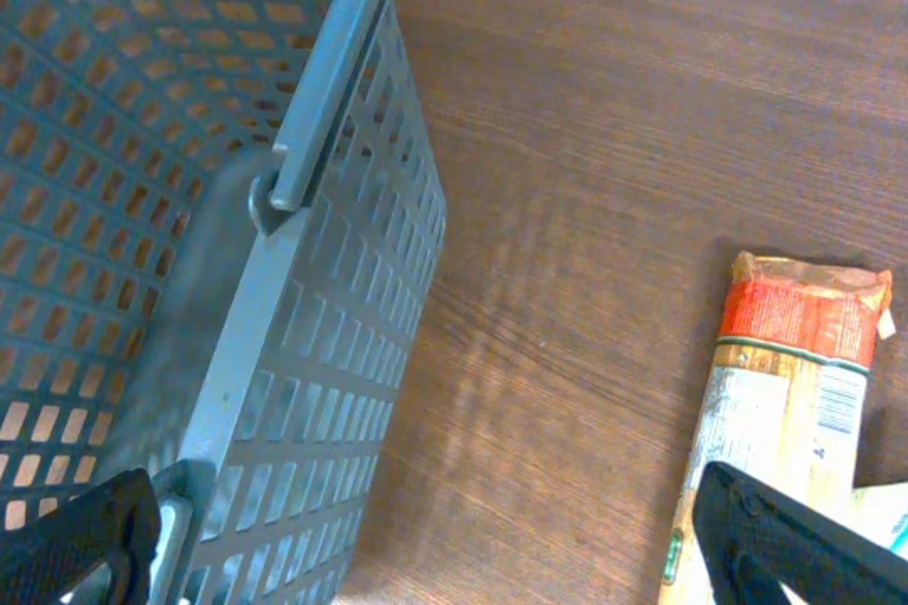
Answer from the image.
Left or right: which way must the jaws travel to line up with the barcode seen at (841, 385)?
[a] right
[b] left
a
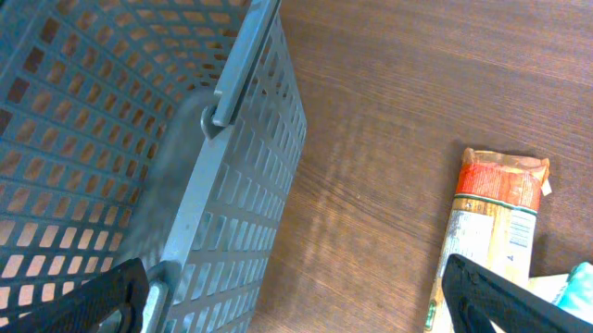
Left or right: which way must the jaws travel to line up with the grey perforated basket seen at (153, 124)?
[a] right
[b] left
b
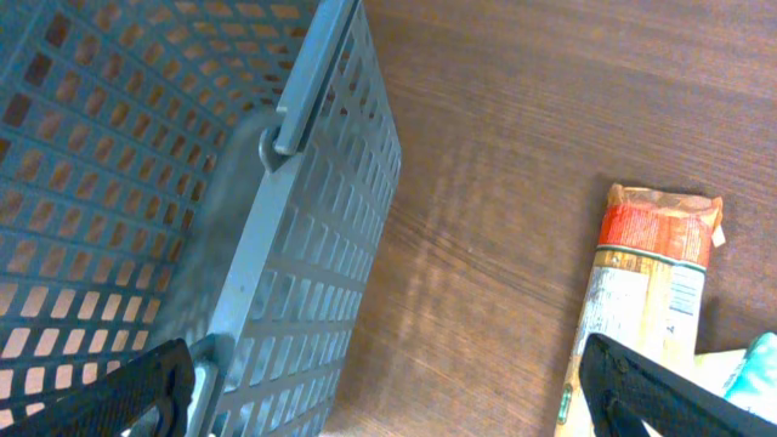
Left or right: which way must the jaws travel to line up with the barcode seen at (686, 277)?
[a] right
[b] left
a
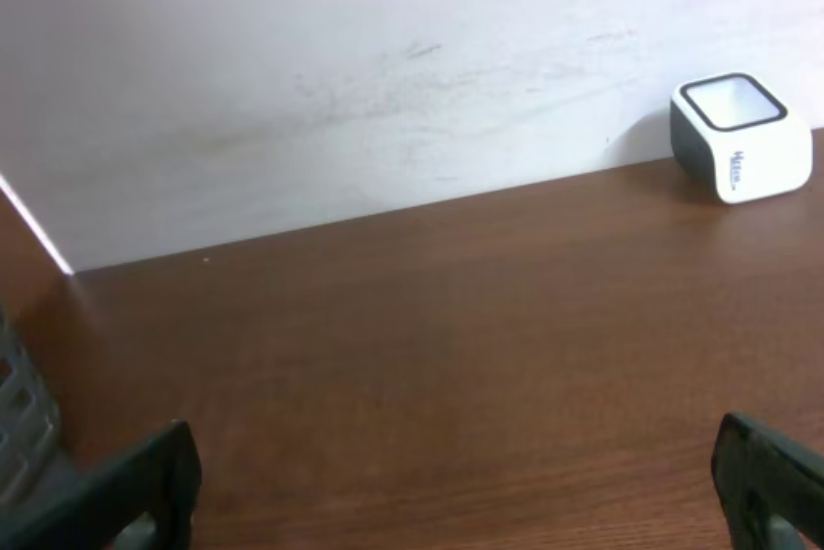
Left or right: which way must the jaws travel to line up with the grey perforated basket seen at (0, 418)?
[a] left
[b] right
a
